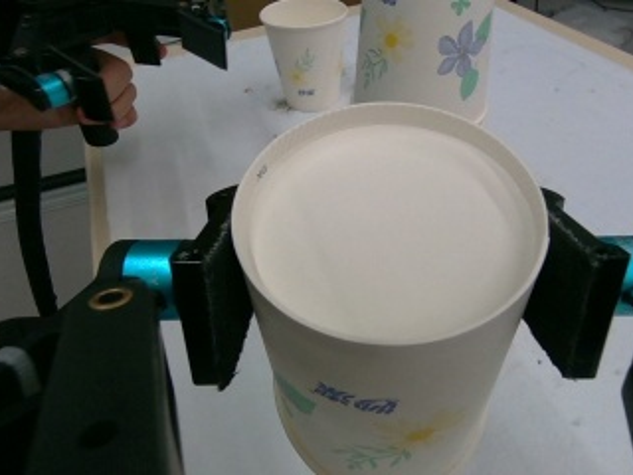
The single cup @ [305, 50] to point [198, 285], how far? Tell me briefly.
Straight line: 318 mm.
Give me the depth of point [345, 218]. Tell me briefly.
About 90 mm.
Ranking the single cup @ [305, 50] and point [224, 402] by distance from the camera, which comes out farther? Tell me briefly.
The single cup @ [305, 50].
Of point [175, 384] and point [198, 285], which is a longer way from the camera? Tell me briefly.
Point [175, 384] is the more distant one.
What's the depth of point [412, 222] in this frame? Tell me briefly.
I'd estimate 88 mm.
